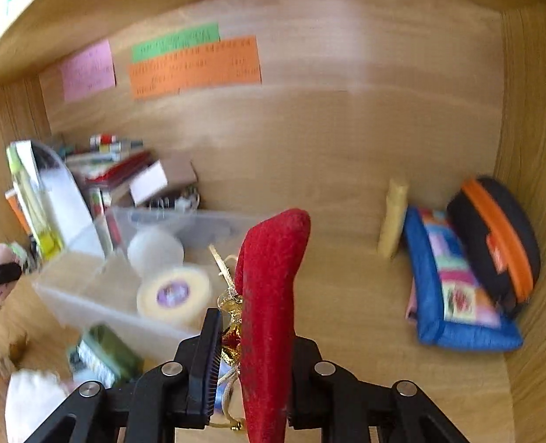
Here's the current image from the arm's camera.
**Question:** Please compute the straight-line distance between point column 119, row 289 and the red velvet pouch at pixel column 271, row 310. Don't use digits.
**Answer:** Three hundred seventeen millimetres.

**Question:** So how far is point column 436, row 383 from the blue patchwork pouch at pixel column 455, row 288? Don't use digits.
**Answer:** Eighty-seven millimetres.

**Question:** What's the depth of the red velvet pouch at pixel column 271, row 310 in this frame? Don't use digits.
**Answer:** Sixty millimetres.

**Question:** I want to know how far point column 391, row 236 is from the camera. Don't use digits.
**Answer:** Three hundred eleven millimetres.

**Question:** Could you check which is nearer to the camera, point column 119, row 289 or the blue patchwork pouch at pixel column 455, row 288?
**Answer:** The blue patchwork pouch at pixel column 455, row 288.

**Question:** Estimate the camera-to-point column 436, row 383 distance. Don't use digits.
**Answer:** One hundred eighty-one millimetres.

